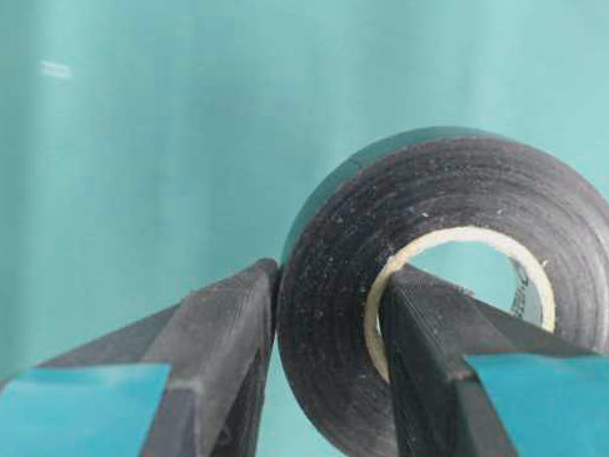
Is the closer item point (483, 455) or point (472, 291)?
point (483, 455)

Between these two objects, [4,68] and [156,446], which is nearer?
[156,446]

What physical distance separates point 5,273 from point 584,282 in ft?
0.521

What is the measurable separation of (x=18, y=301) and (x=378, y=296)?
5.02 inches

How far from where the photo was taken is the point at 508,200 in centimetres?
13.7

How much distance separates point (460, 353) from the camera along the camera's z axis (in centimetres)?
9.6

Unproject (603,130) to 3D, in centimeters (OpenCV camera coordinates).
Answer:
(9.0, -2.9, 24.1)

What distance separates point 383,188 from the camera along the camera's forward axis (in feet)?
0.449

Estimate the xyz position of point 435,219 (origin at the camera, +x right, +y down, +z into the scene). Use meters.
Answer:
(0.023, -0.002, 0.138)

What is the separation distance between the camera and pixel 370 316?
5.57 inches

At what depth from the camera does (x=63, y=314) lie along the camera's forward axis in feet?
0.746

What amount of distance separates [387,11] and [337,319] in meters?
0.119

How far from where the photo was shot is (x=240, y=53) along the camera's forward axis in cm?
22.6

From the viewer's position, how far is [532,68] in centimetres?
23.6

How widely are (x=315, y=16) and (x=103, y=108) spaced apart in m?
0.065

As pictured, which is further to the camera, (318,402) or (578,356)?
(318,402)

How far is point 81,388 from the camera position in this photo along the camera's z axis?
82mm

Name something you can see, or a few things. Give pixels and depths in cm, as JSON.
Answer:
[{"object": "black tape roll", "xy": [465, 271], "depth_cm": 23.8}]
